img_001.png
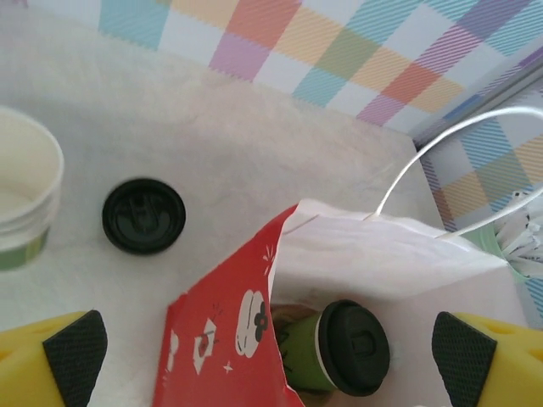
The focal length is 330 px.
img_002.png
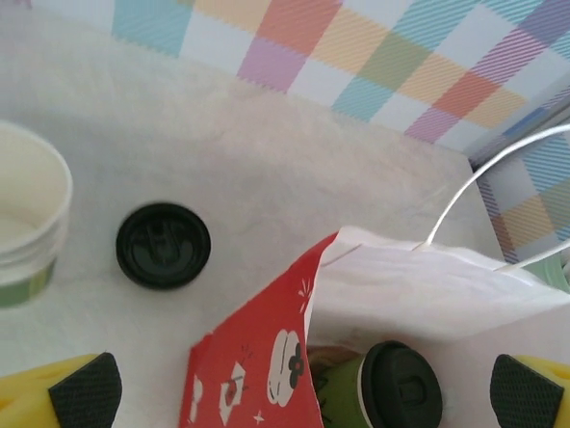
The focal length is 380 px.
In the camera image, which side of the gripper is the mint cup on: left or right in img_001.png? left
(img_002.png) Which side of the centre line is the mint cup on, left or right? left
